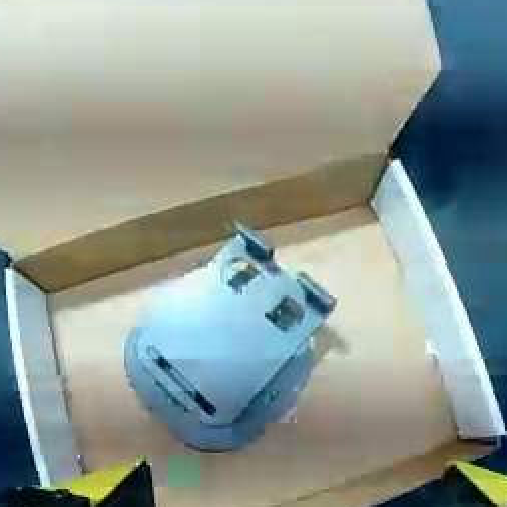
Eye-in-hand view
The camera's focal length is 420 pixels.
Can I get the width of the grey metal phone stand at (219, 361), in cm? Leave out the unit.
7.9

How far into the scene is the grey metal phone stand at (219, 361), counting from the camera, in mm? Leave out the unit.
181

